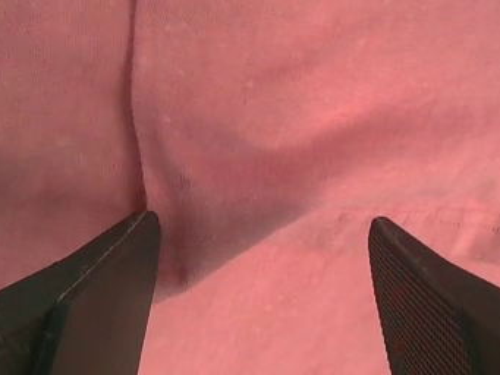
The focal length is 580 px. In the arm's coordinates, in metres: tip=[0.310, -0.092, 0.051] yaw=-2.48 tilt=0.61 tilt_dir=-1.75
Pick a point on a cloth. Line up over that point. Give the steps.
Cloth: pixel (277, 24)
Spot straight below the gripper: (218, 181)
Offset right in the picture ≈ 0.024 m
Offset up in the picture ≈ 0.041 m
Picture right, in the arm's axes = (cos(yaw), sin(yaw)) = (cos(-2.48), sin(-2.48)) = (-0.789, -0.614)
Picture up, in the arm's axes = (-sin(yaw), cos(yaw)) = (0.614, -0.789)
Move = offset right × picture right + offset up × picture up = 0.024 × (-0.789, -0.614) + 0.041 × (0.614, -0.789) = (0.006, -0.047) m
Goal = tip + move = (0.310, -0.092) + (0.006, -0.047) = (0.316, -0.139) m
Distance to move = √(0.006² + (-0.047)²) = 0.047 m
Lined up already (within 0.02 m)? 0.047 ≥ 0.02, so no
